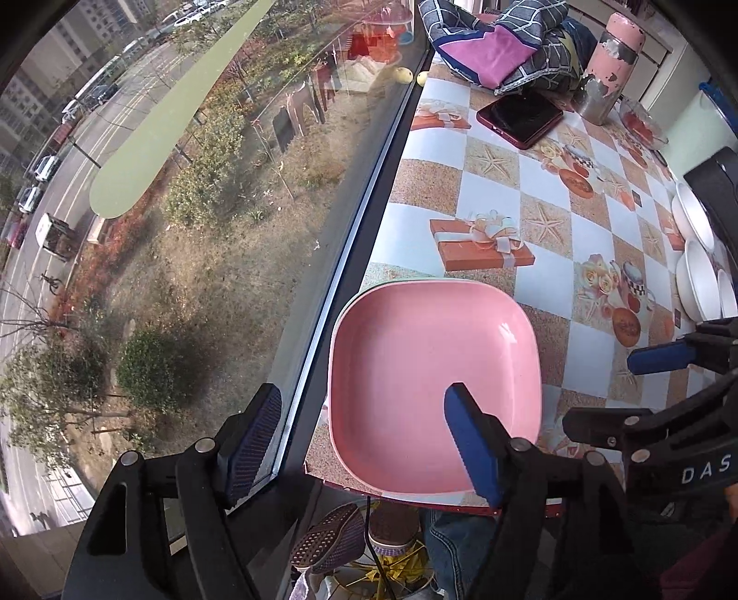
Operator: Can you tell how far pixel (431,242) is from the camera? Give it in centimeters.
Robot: 23.1 centimeters
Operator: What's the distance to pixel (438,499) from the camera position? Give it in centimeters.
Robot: 18.5 centimeters
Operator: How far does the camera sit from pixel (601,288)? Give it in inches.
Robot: 8.3 inches
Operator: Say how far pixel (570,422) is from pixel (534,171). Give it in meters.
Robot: 0.270 meters
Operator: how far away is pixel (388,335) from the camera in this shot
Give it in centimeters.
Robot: 20.8 centimeters
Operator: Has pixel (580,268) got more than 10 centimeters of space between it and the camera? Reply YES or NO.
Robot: YES
